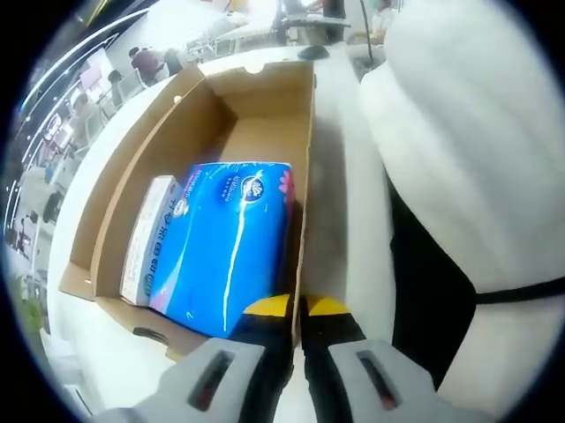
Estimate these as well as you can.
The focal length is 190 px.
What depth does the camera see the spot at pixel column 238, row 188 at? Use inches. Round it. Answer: 5 inches.
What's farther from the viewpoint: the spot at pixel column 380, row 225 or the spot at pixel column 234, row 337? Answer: The spot at pixel column 380, row 225.
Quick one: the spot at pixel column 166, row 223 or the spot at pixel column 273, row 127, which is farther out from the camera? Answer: The spot at pixel column 273, row 127.
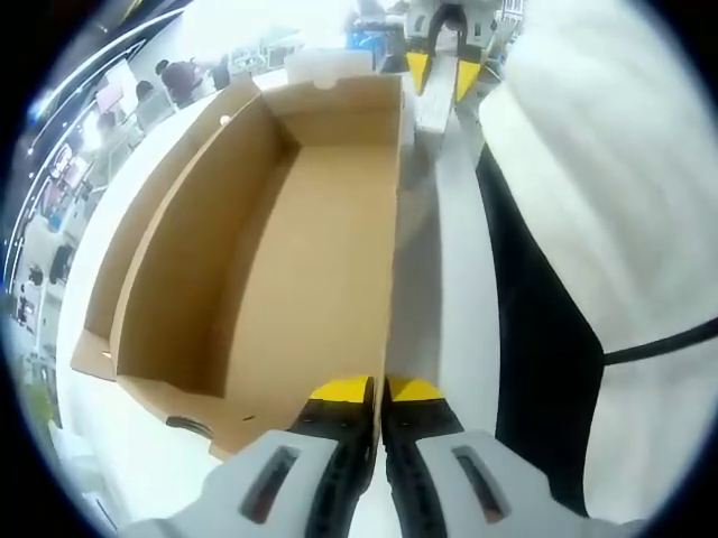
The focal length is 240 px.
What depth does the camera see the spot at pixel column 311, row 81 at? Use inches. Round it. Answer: 7 inches.
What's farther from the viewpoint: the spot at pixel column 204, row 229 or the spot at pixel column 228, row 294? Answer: The spot at pixel column 228, row 294.
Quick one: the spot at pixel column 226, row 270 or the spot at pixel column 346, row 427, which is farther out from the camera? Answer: The spot at pixel column 226, row 270.
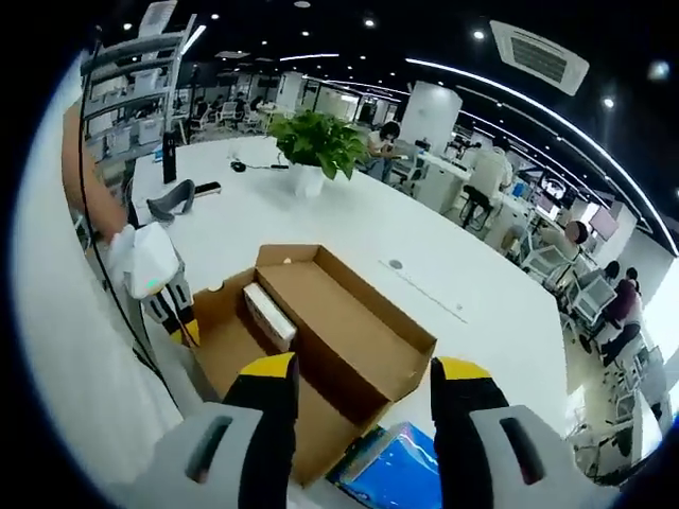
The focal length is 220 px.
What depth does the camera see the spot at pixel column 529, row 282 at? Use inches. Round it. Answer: 18 inches.
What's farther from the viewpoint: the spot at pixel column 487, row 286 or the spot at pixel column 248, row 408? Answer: The spot at pixel column 487, row 286.
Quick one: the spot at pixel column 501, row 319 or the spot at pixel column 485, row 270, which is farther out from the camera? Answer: The spot at pixel column 485, row 270.
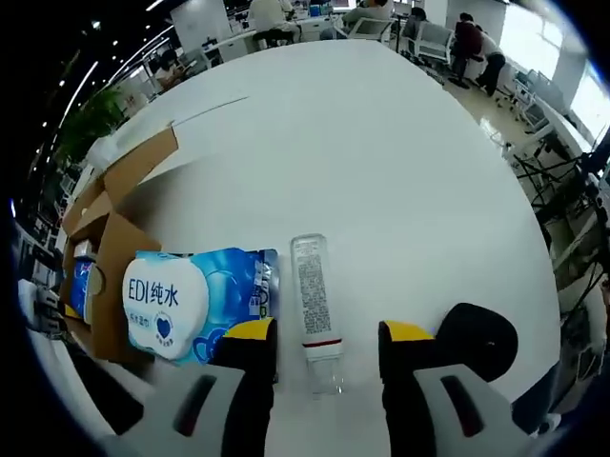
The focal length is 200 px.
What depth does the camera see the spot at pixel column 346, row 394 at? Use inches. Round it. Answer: 6 inches.
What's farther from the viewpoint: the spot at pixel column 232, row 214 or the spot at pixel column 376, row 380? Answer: The spot at pixel column 232, row 214.
